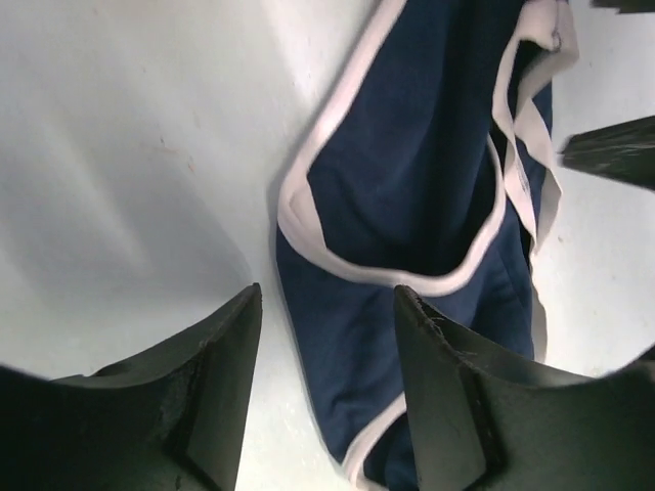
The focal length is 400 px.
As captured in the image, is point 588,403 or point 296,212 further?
point 296,212

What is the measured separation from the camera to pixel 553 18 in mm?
131

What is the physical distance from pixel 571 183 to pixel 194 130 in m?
0.188

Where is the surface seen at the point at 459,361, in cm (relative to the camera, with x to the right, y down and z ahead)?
(2.6, 2.3, 8.0)

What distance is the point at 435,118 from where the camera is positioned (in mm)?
159

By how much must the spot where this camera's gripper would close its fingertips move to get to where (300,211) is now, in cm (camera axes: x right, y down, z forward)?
(-1.0, -3.2, 0.4)

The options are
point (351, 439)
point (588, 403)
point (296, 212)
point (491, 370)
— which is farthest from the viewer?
point (351, 439)

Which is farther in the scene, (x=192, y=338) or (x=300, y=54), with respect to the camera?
(x=300, y=54)

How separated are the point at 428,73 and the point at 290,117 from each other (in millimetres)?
55

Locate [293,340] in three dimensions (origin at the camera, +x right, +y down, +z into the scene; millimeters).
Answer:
(-16, 38, 168)

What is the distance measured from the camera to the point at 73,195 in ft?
0.401

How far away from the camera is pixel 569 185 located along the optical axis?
8.20 inches

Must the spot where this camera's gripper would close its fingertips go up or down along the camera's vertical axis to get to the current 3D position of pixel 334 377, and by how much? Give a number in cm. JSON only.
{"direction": "down", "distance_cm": 4.0}

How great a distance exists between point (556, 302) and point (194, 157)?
8.36 inches

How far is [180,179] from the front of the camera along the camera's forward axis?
0.438 ft

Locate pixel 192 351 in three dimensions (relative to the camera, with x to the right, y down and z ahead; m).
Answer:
(-0.031, 0.023, 0.088)

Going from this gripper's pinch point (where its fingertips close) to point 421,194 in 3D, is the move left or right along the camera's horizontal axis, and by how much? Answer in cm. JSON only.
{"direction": "right", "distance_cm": 3.9}

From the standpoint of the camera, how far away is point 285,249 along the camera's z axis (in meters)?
0.152

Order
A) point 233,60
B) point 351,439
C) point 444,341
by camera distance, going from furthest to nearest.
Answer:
point 351,439 → point 233,60 → point 444,341

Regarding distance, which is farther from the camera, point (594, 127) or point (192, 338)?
point (594, 127)

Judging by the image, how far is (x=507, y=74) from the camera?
150 mm

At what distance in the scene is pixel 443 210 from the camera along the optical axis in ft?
0.541

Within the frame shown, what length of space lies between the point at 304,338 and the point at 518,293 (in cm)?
10.2

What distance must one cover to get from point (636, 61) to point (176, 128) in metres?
0.225

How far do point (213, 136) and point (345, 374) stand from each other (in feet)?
0.377

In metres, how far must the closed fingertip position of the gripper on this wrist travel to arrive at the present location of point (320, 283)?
0.012

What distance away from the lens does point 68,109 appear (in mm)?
116
